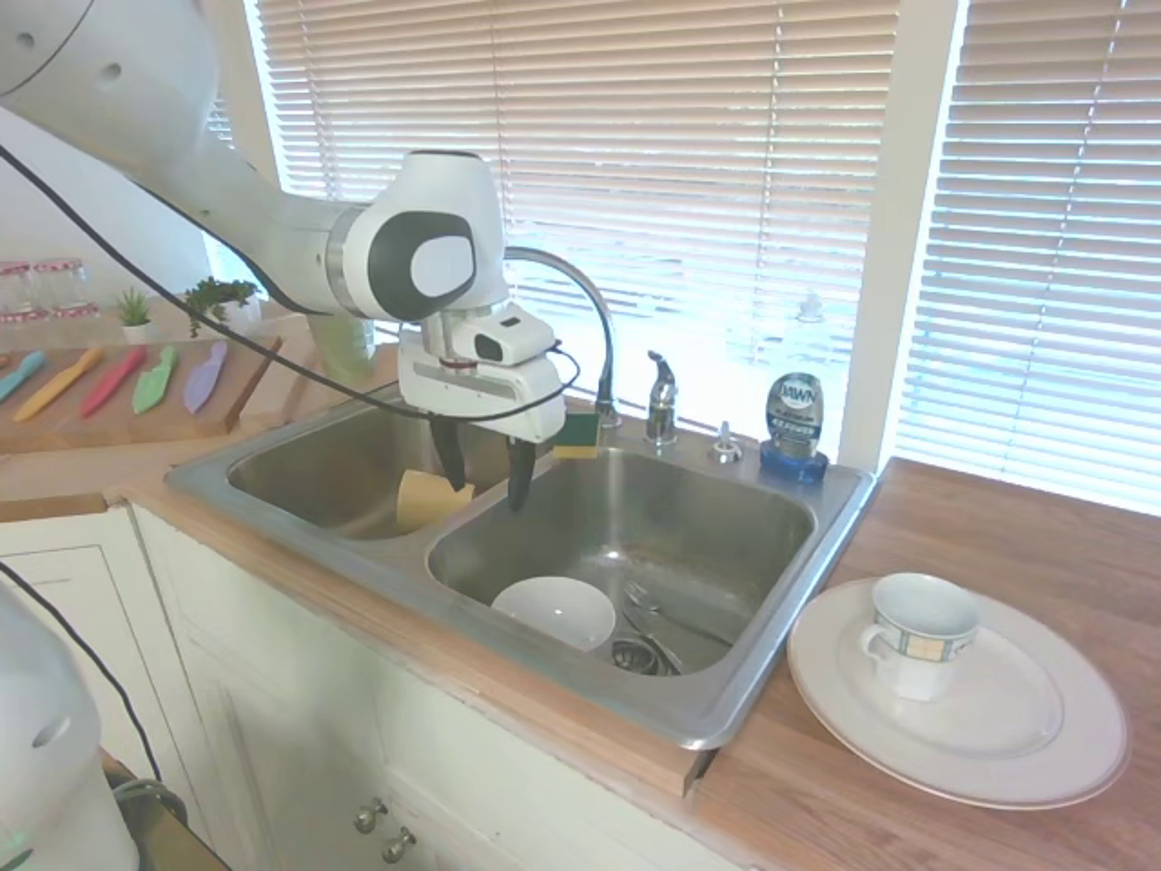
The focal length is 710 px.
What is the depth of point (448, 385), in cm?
71.2
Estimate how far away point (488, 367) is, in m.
0.650
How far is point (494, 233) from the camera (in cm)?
62.7
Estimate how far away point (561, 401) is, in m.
0.670
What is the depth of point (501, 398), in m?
0.671
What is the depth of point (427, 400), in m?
0.743
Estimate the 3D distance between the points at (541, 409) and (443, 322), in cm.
11.8
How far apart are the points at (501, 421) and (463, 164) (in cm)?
23.3
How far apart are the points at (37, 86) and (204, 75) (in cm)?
7.6
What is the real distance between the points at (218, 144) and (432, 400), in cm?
30.4
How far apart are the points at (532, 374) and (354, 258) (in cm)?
18.2
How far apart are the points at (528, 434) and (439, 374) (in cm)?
12.3
